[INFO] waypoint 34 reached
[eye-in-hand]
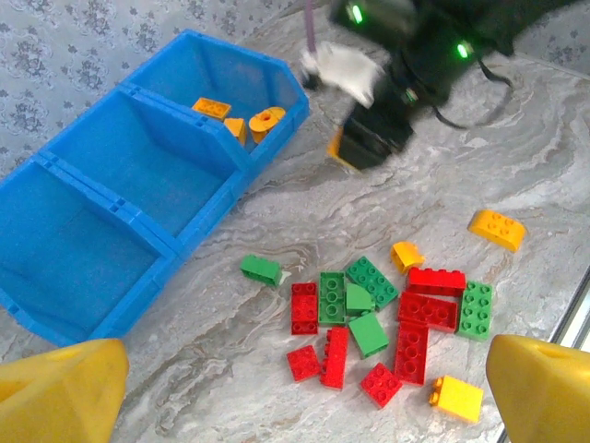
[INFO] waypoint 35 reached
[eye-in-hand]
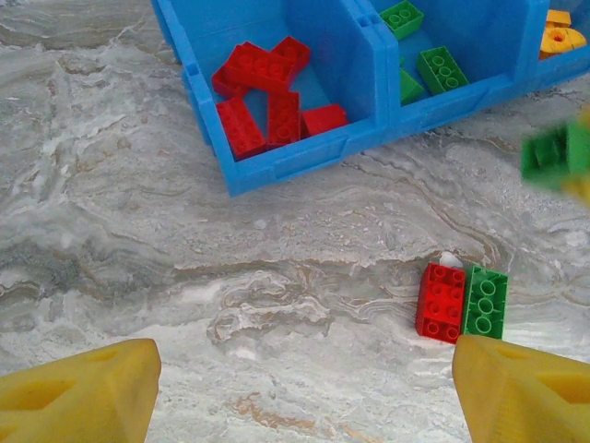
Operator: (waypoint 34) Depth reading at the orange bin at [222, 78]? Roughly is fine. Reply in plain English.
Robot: The camera is 63 cm from the orange bin at [222, 78].
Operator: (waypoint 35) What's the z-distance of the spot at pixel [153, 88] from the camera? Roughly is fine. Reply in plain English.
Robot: The spot at pixel [153, 88] sits about 40 cm away.
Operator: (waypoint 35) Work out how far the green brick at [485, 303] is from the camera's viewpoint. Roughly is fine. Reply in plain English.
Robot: 30 cm or so.
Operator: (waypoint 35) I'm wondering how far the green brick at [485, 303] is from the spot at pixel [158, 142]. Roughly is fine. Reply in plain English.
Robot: ~34 cm
